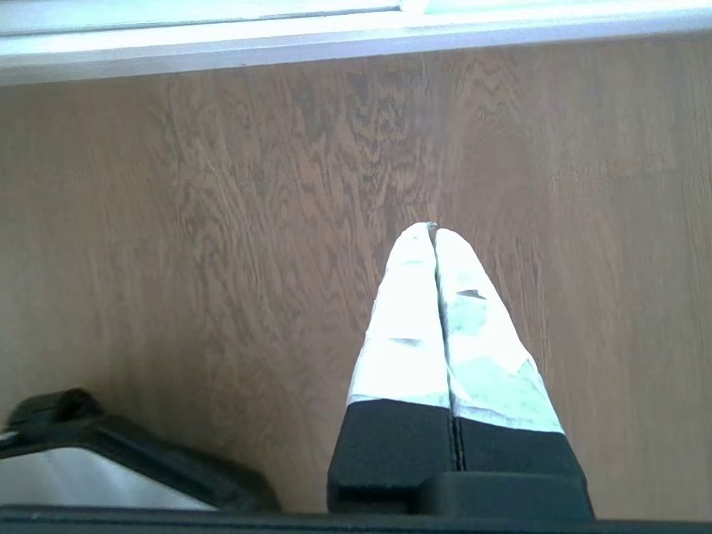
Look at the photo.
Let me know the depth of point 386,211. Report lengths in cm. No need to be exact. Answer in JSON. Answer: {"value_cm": 71}
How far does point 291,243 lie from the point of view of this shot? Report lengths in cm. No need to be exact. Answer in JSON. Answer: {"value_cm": 70}
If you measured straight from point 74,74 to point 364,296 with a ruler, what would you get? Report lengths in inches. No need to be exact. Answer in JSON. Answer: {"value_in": 19}
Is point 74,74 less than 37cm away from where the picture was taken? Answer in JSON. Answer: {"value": false}
